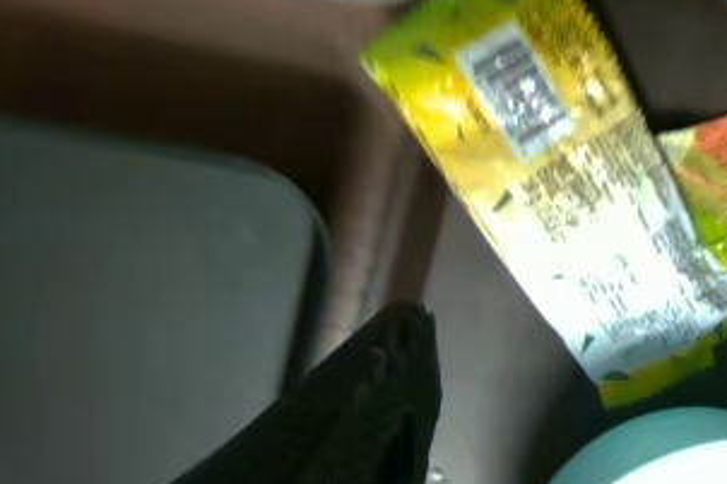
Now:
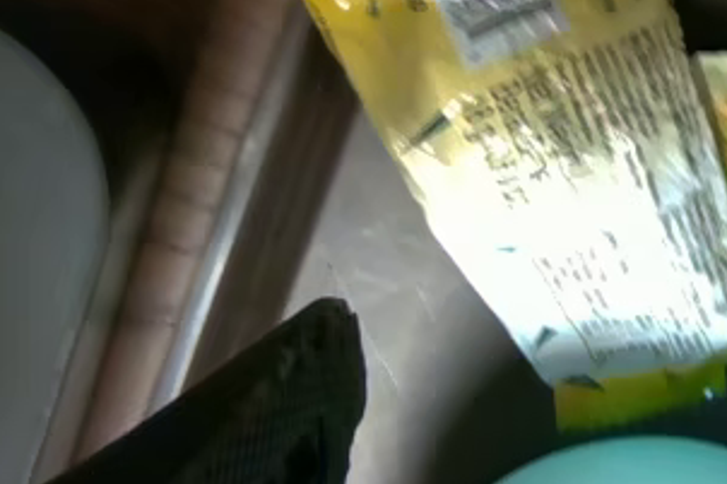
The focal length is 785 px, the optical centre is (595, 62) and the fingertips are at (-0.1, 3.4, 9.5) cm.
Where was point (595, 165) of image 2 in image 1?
[604, 210]
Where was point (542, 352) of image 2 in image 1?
[587, 355]
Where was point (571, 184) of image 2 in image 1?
[592, 224]
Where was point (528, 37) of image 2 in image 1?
[553, 137]
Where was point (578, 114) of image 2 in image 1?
[590, 180]
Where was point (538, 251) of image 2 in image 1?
[577, 275]
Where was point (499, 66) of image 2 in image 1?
[539, 157]
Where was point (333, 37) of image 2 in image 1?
[438, 154]
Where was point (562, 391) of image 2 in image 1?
[603, 385]
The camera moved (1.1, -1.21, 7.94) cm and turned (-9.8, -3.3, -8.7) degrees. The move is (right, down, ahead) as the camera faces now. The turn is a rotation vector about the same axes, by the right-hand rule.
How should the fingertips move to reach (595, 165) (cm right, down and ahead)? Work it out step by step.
Same point in image 1: (604, 210)
Lens distortion: small
With the camera's turn undone = (604, 210) rotated by (9.8, 3.3, 8.7) degrees = (637, 78)
Shift in y = 78 - 165 = -87 px
Pixels from centre = 78 - 62 = 16 px
Depth = (focal length * move down - pixels from centre * move ahead) / shift = (785 * (-1.21) - 16 * 7.94) / (-87) = (-949.85 - 127.04) / (-87) = -1076.89 / (-87) = 12.4 cm
Right of the camera = (x - centre x) * depth / focal length = (595 - 595) * 12.4 / 785 = 0.0 cm
Down from the camera = (y - centre y) * depth / focal length = (165 - 62) * 12.4 / 785 = 1.6 cm
From the fingertips = (right, down, depth) - fingertips = (0.0, 1.6, 12.4) - (-0.1, 3.4, 9.5) = (0.1, -1.8, 2.9) cm
Is that point where the fingertips would close? no
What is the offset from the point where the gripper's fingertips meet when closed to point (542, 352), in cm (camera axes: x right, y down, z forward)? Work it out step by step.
Same point in image 1: (587, 355)
Lens distortion: small
With the camera's turn undone = (587, 355) rotated by (9.8, 3.3, 8.7) degrees = (599, 209)
Shift in y = 209 - 352 = -143 px
Pixels from centre = 209 - 62 = 147 px
Depth = (focal length * move down - pixels from centre * move ahead) / shift = (785 * (-1.21) - 147 * 7.94) / (-143) = (-949.85 - 1167.18) / (-143) = -2117.03 / (-143) = 14.8 cm
Right of the camera = (x - centre x) * depth / focal length = (542 - 595) * 14.8 / 785 = -1.0 cm
Down from the camera = (y - centre y) * depth / focal length = (352 - 62) * 14.8 / 785 = 5.5 cm
From the fingertips = (right, down, depth) - fingertips = (-1.0, 5.5, 14.8) - (-0.1, 3.4, 9.5) = (-0.9, 2.1, 5.3) cm
Is that point where the fingertips would close? no
